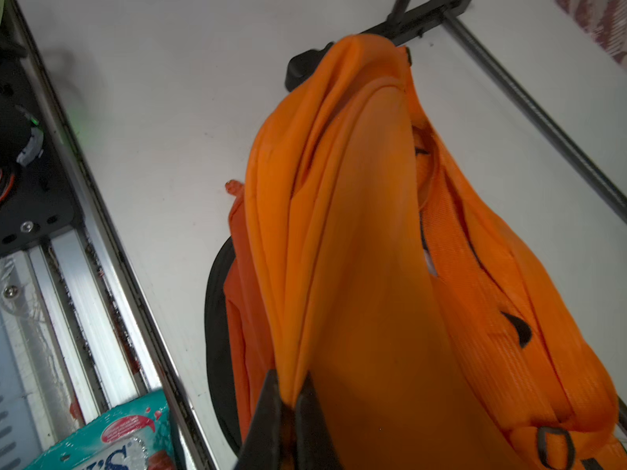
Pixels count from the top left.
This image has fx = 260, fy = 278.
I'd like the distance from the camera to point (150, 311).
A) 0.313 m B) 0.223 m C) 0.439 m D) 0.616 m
B
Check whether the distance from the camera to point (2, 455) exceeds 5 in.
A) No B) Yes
B
